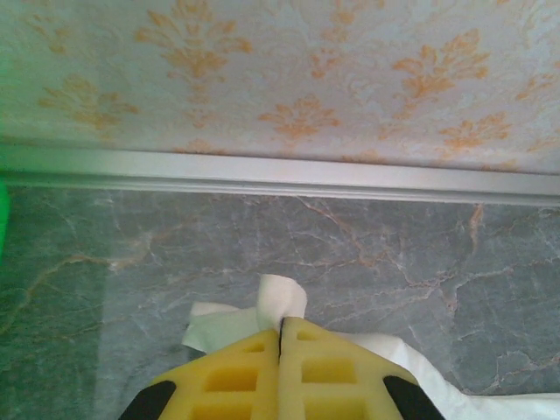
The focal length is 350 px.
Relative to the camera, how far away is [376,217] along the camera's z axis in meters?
0.273

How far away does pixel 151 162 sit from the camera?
258 millimetres

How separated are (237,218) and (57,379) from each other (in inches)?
5.78

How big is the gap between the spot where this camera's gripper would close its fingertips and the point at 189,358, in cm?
14.7

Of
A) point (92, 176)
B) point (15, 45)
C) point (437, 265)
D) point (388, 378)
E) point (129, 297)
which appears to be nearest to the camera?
point (388, 378)

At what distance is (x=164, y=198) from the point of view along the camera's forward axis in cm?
24.7

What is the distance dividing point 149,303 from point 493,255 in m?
0.270

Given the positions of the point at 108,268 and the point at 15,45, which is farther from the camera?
the point at 108,268

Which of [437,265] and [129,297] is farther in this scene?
[437,265]

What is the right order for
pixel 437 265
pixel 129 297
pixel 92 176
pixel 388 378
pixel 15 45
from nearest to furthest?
1. pixel 388 378
2. pixel 15 45
3. pixel 129 297
4. pixel 92 176
5. pixel 437 265

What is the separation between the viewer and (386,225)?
0.273 meters

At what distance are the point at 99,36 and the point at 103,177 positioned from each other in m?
0.103

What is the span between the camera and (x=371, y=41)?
0.595ft

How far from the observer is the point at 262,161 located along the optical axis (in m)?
0.284

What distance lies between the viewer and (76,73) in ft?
0.643

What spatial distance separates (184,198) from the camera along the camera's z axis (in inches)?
9.84

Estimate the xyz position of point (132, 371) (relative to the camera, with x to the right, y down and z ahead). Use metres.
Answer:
(-0.087, 0.098, 0.209)

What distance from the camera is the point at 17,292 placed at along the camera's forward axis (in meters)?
0.211

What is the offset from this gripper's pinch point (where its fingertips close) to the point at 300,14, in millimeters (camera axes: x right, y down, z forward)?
(11, -129, 71)

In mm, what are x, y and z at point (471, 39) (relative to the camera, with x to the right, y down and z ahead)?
(105, -92, 182)

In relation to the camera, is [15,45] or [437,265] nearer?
[15,45]

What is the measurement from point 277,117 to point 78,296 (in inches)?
6.95

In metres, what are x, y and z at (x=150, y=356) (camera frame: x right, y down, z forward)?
(-0.078, 0.091, 0.213)

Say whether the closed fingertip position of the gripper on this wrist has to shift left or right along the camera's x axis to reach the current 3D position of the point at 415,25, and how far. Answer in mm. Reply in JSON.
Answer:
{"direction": "right", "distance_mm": 69}

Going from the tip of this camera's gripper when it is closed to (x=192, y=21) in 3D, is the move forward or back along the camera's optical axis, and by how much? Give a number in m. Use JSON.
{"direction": "forward", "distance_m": 0.073}

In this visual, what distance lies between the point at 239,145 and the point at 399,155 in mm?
139

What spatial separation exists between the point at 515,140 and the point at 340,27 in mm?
203
